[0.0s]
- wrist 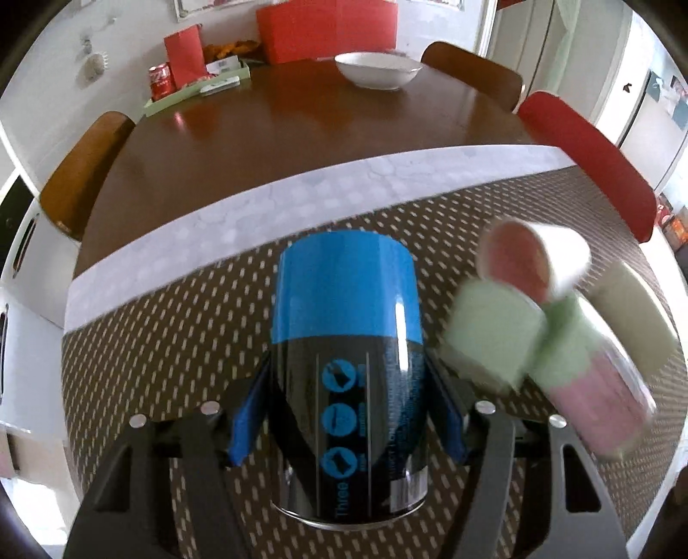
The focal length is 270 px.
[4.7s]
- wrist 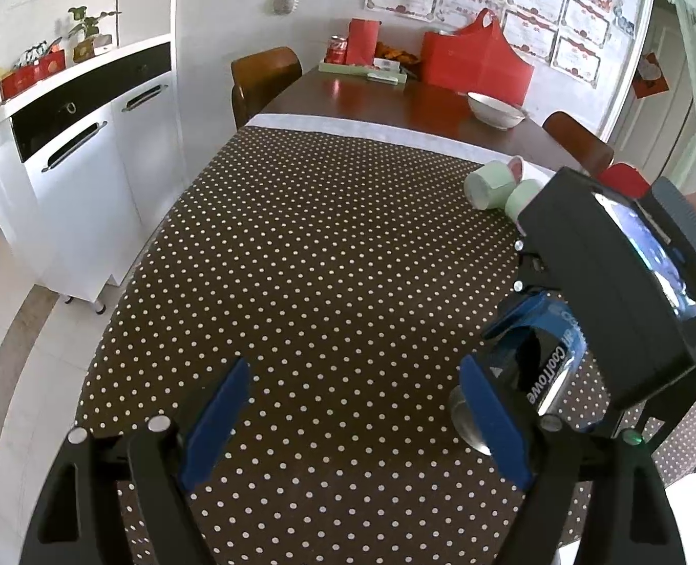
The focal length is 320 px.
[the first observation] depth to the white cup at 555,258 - 13cm
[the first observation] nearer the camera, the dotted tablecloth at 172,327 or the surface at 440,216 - The dotted tablecloth at 172,327
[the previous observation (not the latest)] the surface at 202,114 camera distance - 37cm
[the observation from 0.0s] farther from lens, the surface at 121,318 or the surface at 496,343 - The surface at 121,318
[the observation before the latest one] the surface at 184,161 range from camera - 28cm
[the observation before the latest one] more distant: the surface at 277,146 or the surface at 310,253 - The surface at 277,146
